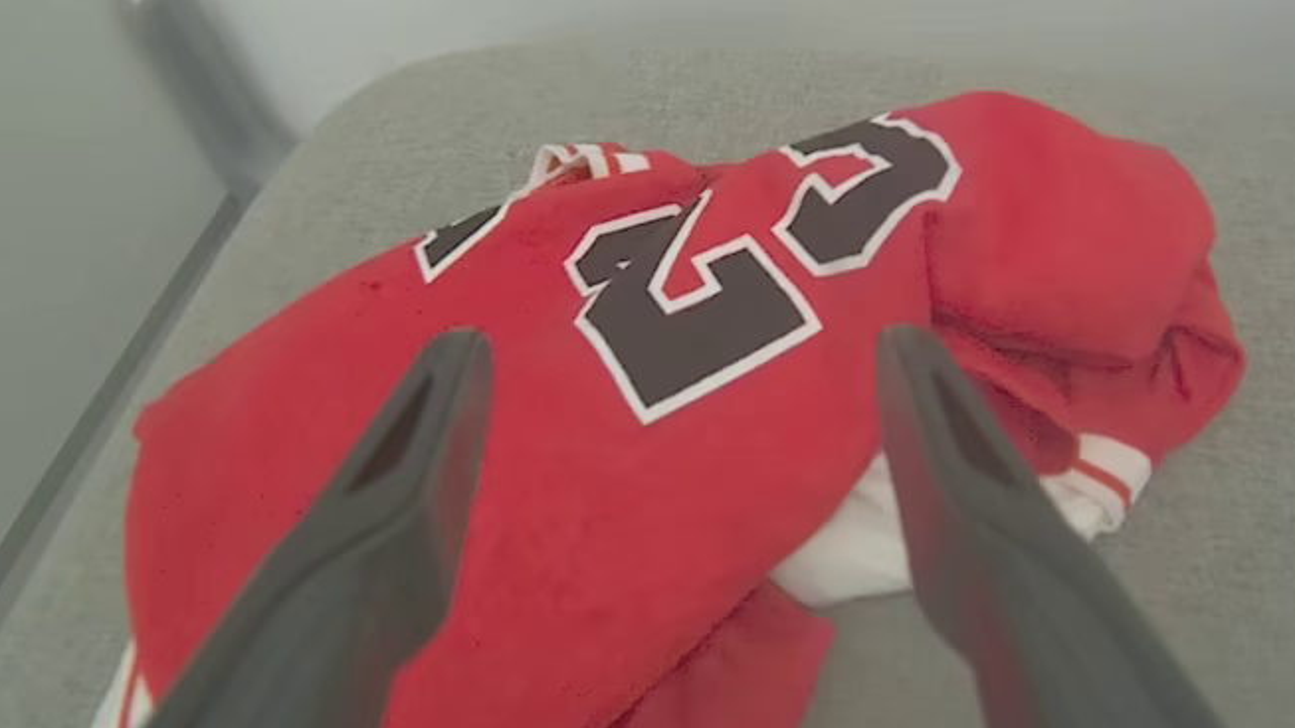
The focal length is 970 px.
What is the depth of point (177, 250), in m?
0.642
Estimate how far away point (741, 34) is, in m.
0.563
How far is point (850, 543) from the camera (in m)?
0.212
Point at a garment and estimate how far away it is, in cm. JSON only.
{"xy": [684, 293], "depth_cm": 21.6}
